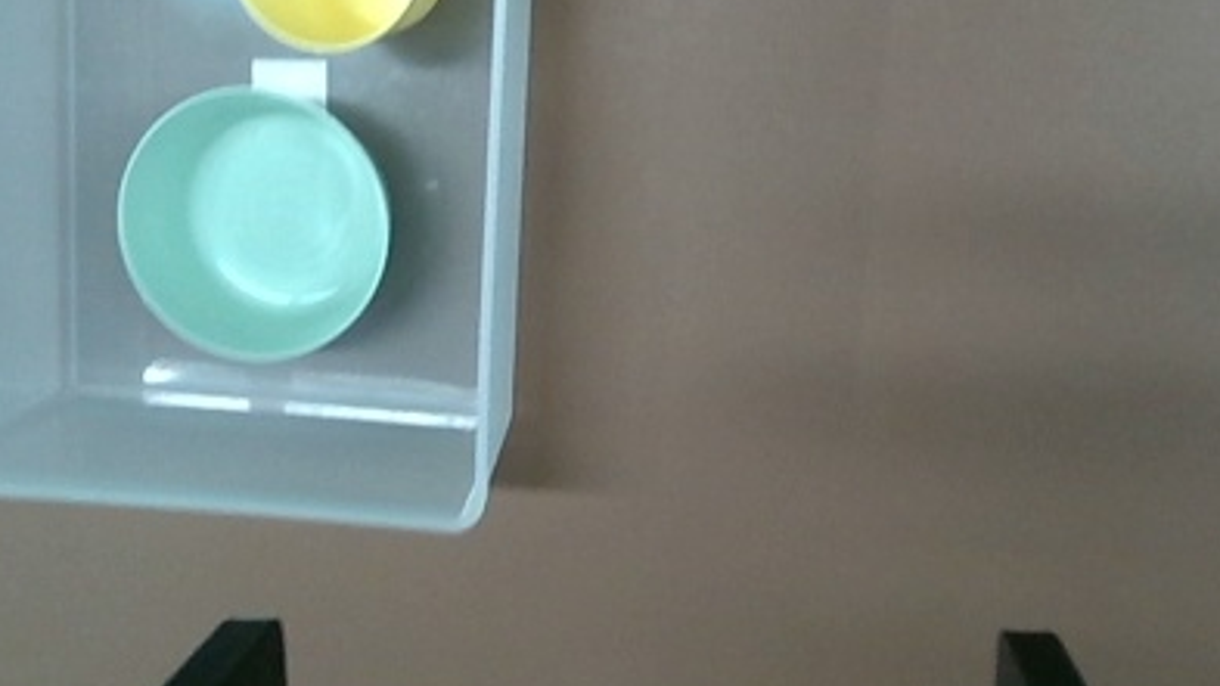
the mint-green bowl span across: 11.8 centimeters
